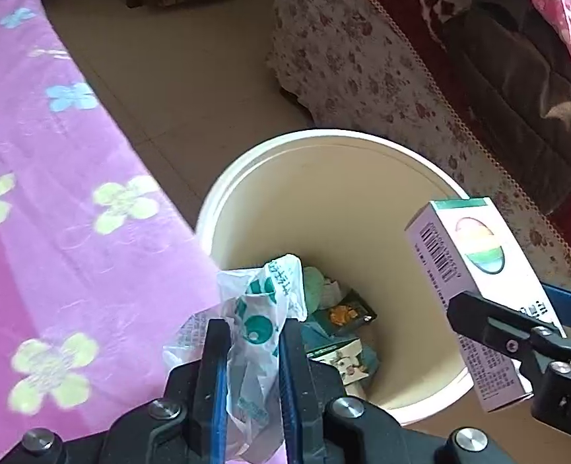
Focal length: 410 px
I need to know which of the spot at column 194, row 4 and the spot at column 439, row 374 is farther from the camera. Answer: That's the spot at column 194, row 4.
How far apart, point to point, are the spot at column 525, row 218 and the spot at column 194, row 4, in cm? Answer: It's about 121.5 cm.
Looking at this photo, what's the depth of the spot at column 485, row 265, in cm? Answer: That's 17.3 cm.
what depth is the spot at column 525, row 218 at
(Unit: cm) Answer: The camera is 51.8 cm from the spot at column 525, row 218.
Please compute the straight-line distance between the spot at column 439, row 374 and the spot at column 462, row 59. (Unit: cm) Answer: Around 39.4 cm.
Give the depth of the spot at column 76, row 164 relative to the camera. (Unit: cm) Answer: I'd say 19.9 cm.
I want to know how far the spot at column 412, row 191 is from the camera. (Unit: cm) Answer: Roughly 39.4 cm from the viewpoint.
